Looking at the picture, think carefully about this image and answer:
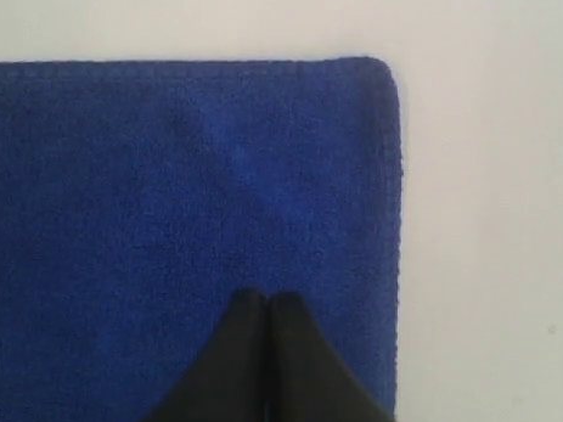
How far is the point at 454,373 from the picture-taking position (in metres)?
0.190

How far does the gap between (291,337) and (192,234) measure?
0.086 m

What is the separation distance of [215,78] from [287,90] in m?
0.022

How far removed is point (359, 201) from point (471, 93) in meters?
0.050

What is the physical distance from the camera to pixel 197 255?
0.583ft

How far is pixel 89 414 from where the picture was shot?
0.175 meters

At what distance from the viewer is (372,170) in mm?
182

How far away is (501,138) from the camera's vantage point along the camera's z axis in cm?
19.0

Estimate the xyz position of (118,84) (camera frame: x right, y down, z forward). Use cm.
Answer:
(-4.8, -3.7, 17.4)

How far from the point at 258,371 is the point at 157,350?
0.093 meters

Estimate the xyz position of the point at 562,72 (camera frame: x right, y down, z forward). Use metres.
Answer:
(0.089, -0.044, 0.192)

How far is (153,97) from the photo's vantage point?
0.175 metres

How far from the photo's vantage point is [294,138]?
18.0 cm

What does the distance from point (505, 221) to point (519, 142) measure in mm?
25

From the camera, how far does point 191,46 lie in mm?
178

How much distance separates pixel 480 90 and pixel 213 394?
144mm

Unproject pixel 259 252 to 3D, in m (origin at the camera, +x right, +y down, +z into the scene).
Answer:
(-0.007, 0.012, 0.180)

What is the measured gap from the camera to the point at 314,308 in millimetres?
182
